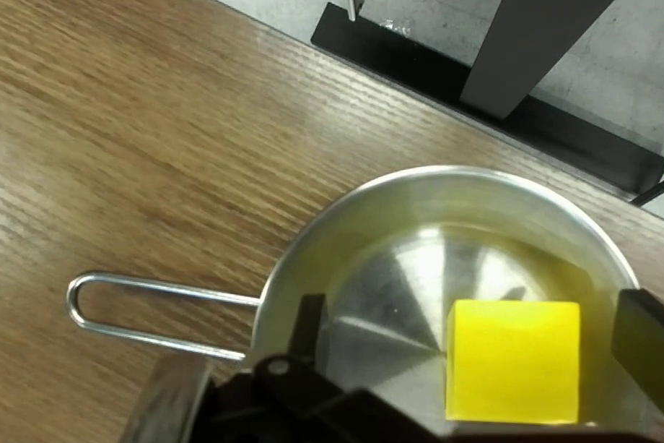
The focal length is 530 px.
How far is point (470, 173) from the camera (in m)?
0.18
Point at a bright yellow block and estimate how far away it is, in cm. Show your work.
Location: (512, 338)
Edges: (447, 360), (579, 363)
Apparent size = sqrt((579 - 447)^2 + (363 - 360)^2) = 132 px
Actual size ≈ 4.2 cm
Depth = focal length * actual size / apparent size = 530 * 4.2 / 132 = 16.9 cm
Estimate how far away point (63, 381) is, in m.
0.21
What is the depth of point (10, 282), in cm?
21.0
